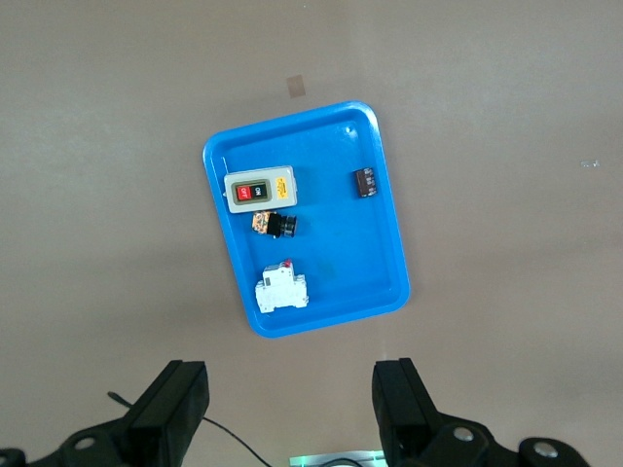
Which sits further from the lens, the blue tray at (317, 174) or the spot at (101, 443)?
The blue tray at (317, 174) is the farther one.
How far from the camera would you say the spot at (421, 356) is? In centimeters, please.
Approximately 65.3 centimeters.
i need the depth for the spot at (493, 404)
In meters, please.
It's 0.672 meters away.
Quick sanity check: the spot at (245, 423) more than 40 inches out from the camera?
no
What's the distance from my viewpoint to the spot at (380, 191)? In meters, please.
About 0.576 meters from the camera.
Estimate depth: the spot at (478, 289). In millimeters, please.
Depth: 631 millimeters.
